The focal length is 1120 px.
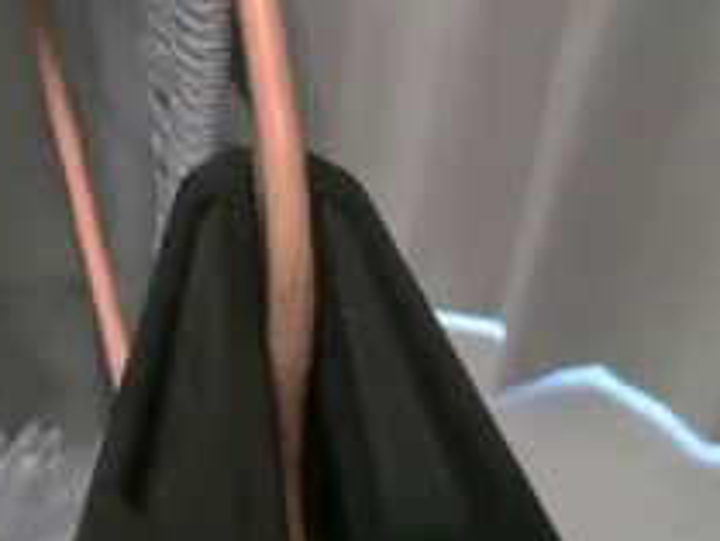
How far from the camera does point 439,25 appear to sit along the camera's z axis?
1.324m

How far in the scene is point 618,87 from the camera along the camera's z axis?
1232 mm

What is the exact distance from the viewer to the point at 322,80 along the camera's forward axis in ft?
4.716

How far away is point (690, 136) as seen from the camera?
1259 mm

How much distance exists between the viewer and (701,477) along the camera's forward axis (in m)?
1.438

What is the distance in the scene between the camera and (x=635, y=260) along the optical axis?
1379mm

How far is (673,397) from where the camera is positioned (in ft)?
4.794

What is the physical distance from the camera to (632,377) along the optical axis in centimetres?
148.3
